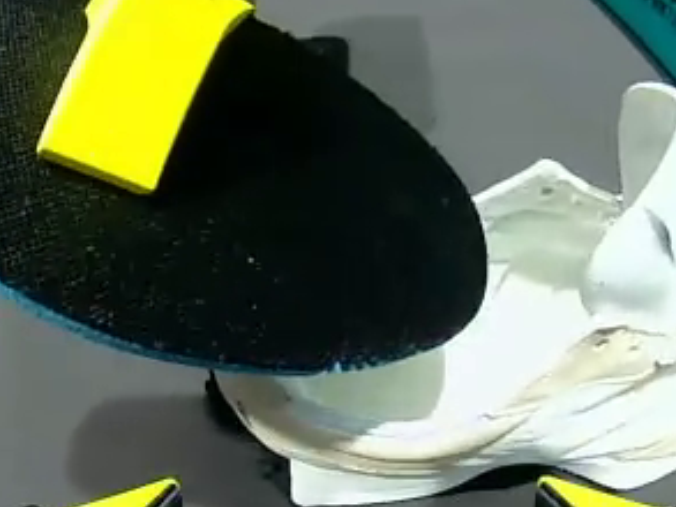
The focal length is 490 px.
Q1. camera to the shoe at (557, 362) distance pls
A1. About 12.7 cm.

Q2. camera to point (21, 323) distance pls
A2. About 29.6 cm.

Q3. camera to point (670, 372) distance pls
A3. About 14.7 cm.

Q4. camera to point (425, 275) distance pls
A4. About 11.8 cm.

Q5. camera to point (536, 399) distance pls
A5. About 13.4 cm.

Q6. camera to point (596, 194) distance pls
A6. About 15.6 cm.

